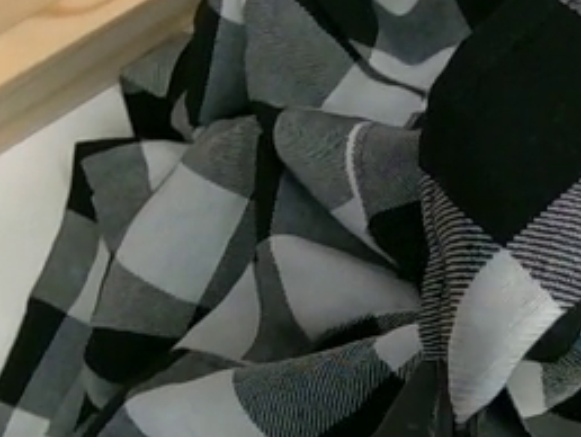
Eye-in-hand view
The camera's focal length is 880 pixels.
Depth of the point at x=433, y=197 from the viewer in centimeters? 12.9 cm
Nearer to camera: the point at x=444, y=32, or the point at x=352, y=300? the point at x=352, y=300
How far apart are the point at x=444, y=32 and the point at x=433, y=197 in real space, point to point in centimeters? 19.2 cm
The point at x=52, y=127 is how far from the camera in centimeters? 38.2 cm
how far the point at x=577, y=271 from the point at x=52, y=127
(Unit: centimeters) 30.5 cm
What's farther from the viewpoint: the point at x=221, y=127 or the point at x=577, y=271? the point at x=221, y=127
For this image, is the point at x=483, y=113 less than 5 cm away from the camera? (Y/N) N
